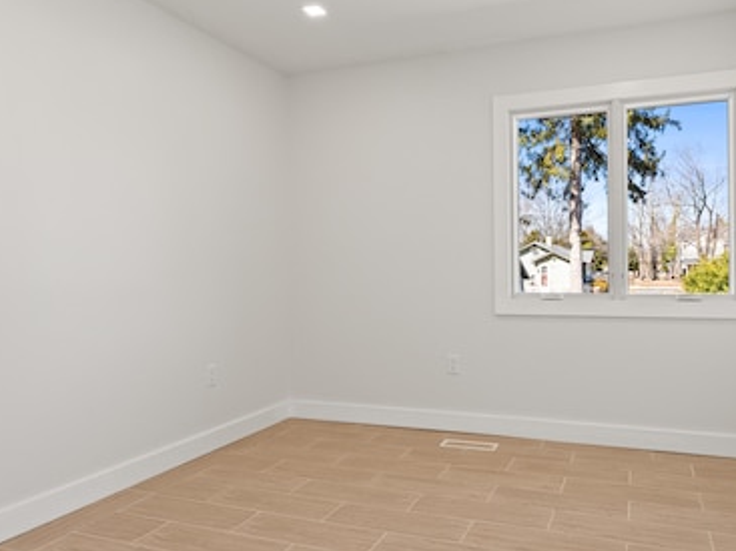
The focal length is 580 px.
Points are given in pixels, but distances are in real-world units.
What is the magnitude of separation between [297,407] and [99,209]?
204 centimetres

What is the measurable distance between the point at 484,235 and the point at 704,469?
1.85 m

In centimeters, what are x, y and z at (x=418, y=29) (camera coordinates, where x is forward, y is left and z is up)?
(351, -32, 149)

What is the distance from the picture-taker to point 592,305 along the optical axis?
3.45 meters

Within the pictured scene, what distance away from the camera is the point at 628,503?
254 cm

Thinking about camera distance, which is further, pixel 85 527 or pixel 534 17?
pixel 534 17

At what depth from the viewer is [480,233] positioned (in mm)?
3761

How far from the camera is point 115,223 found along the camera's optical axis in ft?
10.2

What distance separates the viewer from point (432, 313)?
392 centimetres

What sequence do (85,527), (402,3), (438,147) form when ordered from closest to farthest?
(85,527) → (402,3) → (438,147)

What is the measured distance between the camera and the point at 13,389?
2.61m

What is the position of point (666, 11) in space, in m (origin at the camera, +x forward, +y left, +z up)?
(3.09, -1.68, 1.49)

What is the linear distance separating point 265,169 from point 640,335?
2.72 meters

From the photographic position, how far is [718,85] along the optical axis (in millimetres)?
3089

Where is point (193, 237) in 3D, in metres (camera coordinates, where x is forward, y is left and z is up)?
(3.58, 1.00, 0.22)

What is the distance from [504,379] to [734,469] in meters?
1.37

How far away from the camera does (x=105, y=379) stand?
3025 millimetres

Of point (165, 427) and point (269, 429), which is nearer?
point (165, 427)

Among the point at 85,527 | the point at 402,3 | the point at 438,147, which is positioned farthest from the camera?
the point at 438,147

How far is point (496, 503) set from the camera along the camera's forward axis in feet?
8.61

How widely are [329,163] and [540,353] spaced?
2000mm

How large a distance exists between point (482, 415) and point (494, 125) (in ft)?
6.21
